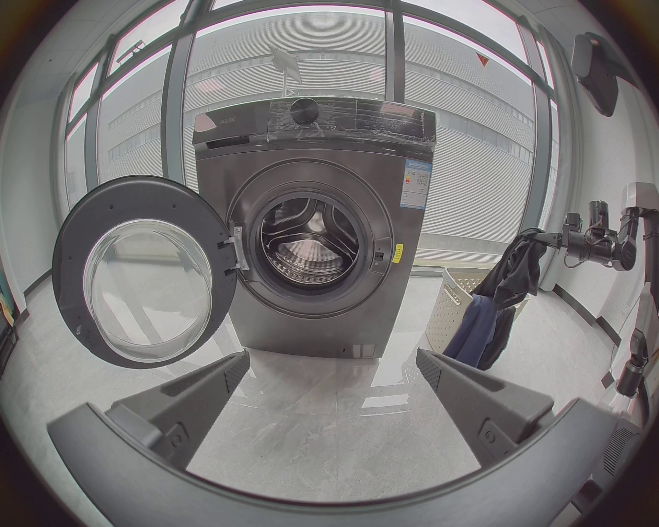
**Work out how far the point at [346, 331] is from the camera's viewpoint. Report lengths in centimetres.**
58.5 cm

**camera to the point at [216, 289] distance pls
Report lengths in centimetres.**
41.7 cm

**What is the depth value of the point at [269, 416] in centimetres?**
45.4 cm

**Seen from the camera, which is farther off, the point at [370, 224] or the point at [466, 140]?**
the point at [466, 140]

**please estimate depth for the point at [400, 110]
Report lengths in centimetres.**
29.2 cm

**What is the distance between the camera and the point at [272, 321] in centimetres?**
58.2 cm

